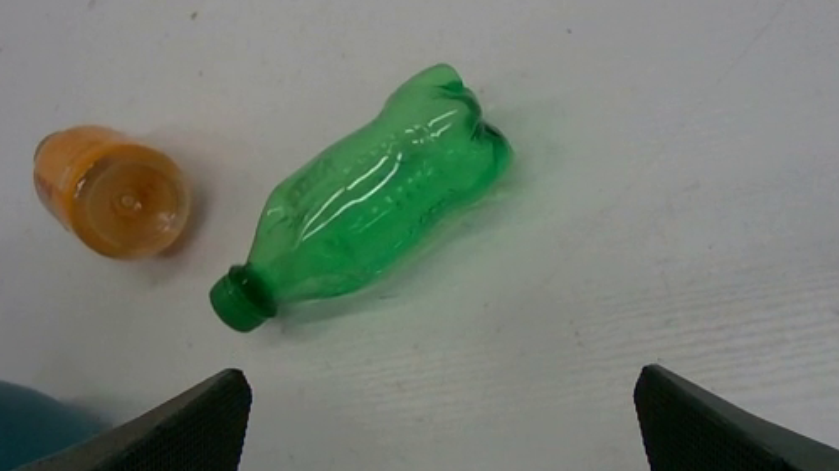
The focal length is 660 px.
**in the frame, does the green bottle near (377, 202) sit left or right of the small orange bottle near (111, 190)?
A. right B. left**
A

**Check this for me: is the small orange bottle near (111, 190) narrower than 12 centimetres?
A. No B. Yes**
B

